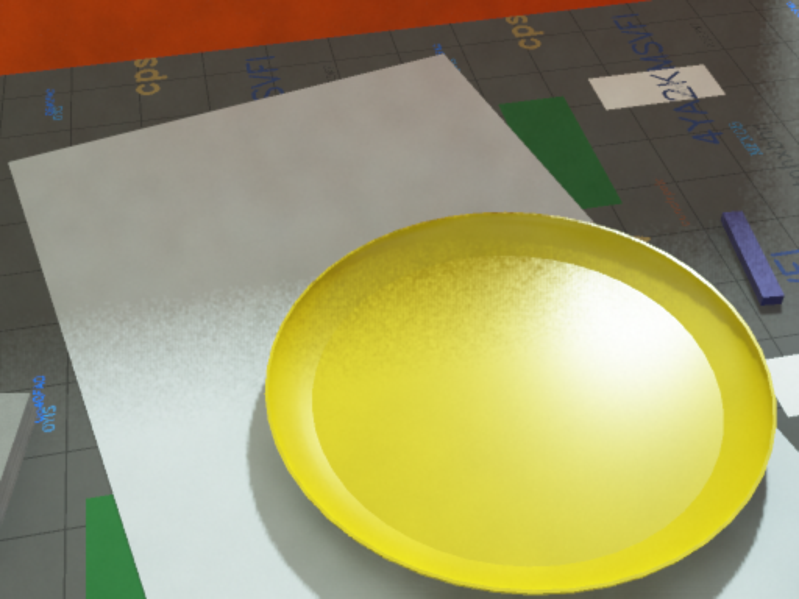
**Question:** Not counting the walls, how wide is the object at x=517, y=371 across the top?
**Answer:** 21.5 centimetres

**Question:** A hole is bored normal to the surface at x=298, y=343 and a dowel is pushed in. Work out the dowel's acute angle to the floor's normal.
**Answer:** 30 degrees

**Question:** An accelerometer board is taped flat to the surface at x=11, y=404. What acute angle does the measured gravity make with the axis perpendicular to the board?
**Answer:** 0 degrees

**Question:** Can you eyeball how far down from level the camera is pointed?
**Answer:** 44 degrees

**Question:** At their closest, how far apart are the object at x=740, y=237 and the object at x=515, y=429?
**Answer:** 2.8 centimetres

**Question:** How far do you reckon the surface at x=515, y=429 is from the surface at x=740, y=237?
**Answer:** 17.3 centimetres

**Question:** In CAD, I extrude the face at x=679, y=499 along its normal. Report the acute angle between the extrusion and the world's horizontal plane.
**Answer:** 90 degrees

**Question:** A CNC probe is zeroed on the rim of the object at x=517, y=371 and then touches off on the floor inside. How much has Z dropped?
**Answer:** 1.2 centimetres

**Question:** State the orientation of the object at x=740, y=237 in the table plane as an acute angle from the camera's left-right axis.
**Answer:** 84 degrees

